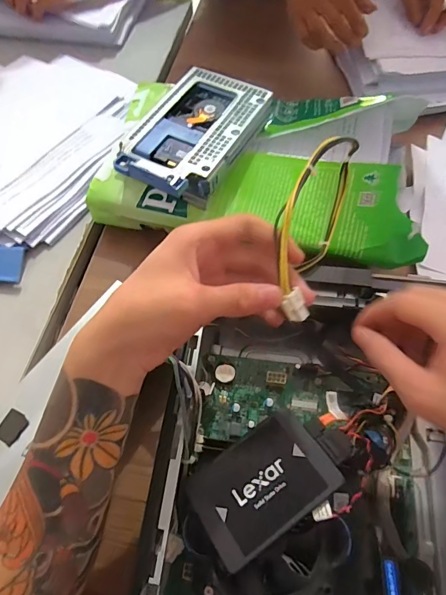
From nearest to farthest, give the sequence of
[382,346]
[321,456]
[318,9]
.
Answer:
[382,346] → [321,456] → [318,9]

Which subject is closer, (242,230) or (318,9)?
(242,230)

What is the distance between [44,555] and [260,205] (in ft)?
1.185

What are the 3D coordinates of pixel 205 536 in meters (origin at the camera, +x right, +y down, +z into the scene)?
(-0.012, 0.170, 0.283)

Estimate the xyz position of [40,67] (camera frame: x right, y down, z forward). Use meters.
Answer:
(-0.300, -0.378, 0.654)

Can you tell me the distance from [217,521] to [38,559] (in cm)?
11.5

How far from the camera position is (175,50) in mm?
701

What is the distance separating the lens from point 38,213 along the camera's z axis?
49.0cm

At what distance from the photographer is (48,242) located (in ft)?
1.601

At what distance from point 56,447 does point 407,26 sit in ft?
2.499

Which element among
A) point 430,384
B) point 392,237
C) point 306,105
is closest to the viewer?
point 430,384

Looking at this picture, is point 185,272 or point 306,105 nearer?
point 185,272

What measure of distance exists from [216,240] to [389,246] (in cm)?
23.3

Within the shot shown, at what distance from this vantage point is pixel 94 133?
0.550 m

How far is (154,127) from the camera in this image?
17.70 inches

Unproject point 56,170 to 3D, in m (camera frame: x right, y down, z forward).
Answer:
(-0.216, -0.165, 0.514)

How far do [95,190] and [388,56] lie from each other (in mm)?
486

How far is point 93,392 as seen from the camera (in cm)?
24.8

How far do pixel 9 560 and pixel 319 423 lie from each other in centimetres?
22.3

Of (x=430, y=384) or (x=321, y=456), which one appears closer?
(x=430, y=384)

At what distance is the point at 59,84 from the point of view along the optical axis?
643mm

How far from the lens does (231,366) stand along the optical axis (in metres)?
0.401

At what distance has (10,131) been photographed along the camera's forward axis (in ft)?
1.850
